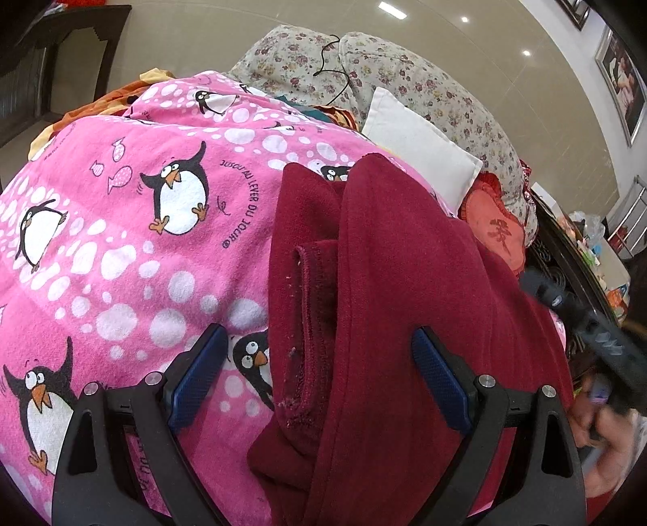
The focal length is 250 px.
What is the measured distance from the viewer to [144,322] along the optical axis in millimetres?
87

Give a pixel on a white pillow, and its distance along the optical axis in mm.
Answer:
[421, 142], 573 mm

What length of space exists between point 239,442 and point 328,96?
0.720 meters

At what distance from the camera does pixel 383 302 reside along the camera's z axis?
10.2 centimetres

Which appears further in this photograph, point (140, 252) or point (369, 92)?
point (369, 92)

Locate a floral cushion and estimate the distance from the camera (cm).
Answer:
(404, 73), 55.3 cm

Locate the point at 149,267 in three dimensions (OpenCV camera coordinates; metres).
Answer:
(-0.080, 0.001, 0.097)

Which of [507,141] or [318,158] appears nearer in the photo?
[318,158]

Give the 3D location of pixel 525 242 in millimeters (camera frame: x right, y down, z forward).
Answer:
(939, -102, 862)

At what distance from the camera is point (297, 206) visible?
112mm

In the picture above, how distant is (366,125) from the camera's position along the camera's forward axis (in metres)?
0.572

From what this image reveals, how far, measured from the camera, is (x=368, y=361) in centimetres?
8.6

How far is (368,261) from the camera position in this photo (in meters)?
0.103

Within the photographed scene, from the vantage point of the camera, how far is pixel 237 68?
548 mm

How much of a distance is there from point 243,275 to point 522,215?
45.27 inches

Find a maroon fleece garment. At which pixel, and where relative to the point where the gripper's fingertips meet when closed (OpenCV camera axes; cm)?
(384,283), offset (2.8, -2.7, -2.4)

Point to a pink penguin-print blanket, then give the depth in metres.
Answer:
[121, 243], 0.097 metres

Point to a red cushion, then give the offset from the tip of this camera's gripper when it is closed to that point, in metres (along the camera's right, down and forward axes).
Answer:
(493, 227), offset (0.574, -0.161, 0.550)

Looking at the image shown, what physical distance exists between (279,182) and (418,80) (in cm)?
74.3

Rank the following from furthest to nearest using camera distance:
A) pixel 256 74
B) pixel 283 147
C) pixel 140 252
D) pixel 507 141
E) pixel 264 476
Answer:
pixel 507 141 > pixel 256 74 > pixel 283 147 > pixel 140 252 > pixel 264 476

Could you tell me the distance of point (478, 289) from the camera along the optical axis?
0.434ft

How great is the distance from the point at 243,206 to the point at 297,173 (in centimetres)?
3.2
